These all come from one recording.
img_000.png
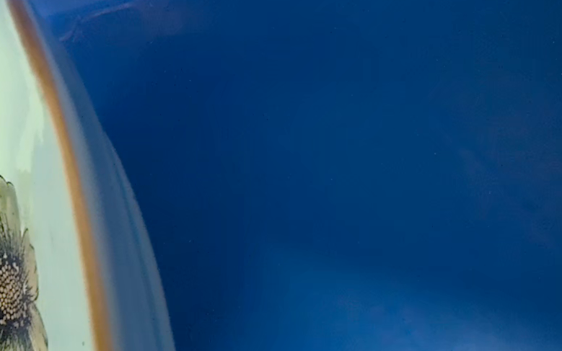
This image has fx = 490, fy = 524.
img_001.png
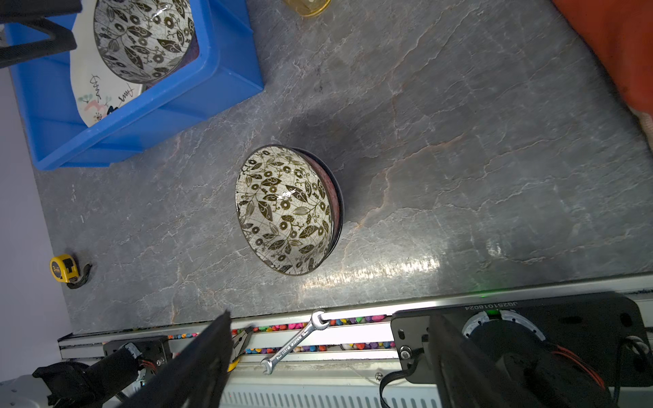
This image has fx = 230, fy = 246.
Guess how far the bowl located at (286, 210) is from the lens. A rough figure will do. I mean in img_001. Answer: 11 inches
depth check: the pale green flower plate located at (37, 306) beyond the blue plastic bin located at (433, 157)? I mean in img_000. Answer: Yes
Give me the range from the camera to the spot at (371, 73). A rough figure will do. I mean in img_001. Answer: 10 inches
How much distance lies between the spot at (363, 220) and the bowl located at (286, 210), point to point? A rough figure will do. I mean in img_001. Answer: 4 inches
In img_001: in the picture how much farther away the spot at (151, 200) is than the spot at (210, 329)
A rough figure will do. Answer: 12 inches
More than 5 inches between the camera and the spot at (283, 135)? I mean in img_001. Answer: Yes
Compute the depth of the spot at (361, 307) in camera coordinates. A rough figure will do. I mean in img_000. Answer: 5 inches
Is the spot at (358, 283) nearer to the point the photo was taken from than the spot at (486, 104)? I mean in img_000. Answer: No
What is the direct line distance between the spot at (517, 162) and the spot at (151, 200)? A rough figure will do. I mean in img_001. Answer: 20 inches
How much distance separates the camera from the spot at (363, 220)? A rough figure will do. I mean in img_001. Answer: 10 inches
